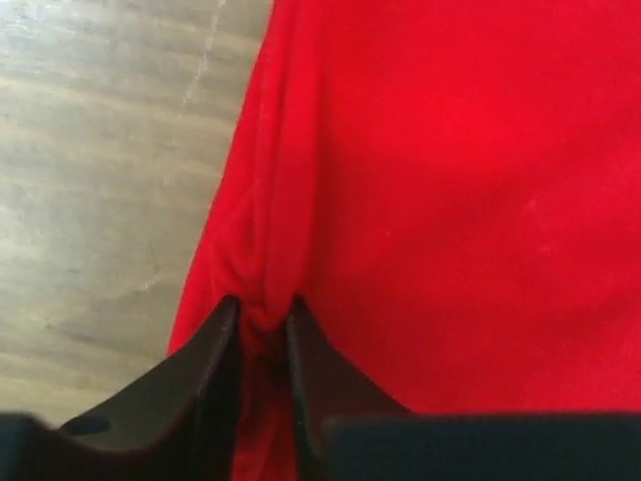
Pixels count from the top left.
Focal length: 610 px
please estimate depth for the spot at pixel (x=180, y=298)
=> 6.0 in
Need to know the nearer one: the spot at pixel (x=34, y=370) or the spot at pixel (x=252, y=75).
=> the spot at pixel (x=252, y=75)
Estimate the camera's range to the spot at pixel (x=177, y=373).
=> 3.8 in
